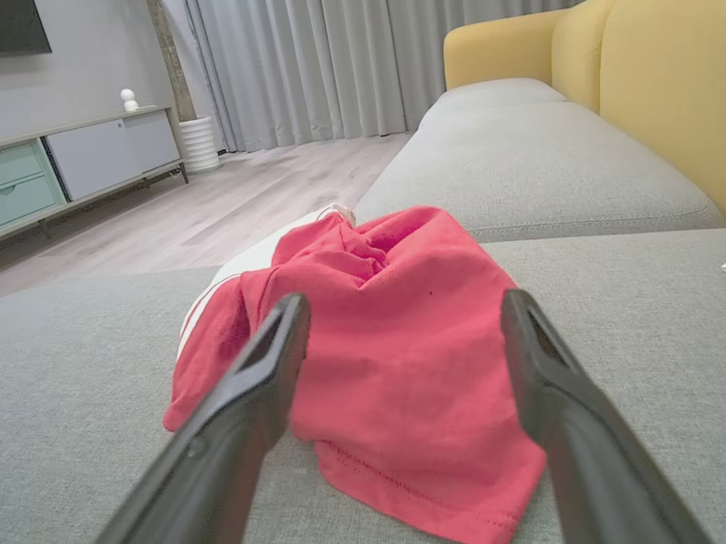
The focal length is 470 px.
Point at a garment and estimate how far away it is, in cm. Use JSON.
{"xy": [388, 345], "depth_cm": 22.4}
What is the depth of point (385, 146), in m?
3.236
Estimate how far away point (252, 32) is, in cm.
370.6
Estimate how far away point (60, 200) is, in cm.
220.5
